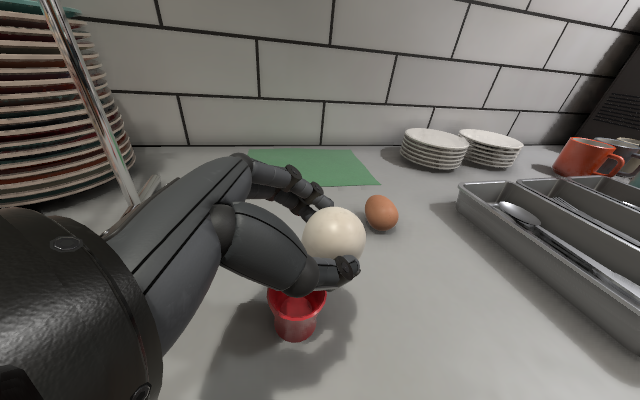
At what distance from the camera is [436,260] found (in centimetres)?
28.6

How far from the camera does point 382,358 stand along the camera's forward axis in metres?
0.188

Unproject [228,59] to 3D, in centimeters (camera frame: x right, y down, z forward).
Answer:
(-17.6, -27.1, 44.4)

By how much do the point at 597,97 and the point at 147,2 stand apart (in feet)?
3.982

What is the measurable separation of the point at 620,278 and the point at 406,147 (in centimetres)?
37.3

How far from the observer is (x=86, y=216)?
296mm

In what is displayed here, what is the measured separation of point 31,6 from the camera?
0.763ft

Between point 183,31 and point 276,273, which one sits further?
point 183,31

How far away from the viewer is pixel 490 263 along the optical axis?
0.951 feet

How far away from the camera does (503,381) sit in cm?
18.2

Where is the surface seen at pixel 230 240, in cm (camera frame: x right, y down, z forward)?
(-3.0, 1.3, 7.6)

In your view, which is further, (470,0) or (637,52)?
(637,52)

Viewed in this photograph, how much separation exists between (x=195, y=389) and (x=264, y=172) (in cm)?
16.1

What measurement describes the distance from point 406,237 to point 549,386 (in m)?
0.177

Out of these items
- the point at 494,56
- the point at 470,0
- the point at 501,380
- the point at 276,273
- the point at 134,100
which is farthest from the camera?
the point at 494,56

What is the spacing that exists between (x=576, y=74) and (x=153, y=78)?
3.561 feet

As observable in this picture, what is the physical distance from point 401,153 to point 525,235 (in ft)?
1.058

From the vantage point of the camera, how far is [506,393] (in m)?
0.175

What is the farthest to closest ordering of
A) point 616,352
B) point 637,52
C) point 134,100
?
1. point 637,52
2. point 134,100
3. point 616,352

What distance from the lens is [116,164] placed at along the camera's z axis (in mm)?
268

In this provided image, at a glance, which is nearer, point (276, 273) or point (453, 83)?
point (276, 273)

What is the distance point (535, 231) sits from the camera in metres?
0.332

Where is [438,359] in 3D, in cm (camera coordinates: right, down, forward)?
(9.8, 13.2, 19.1)
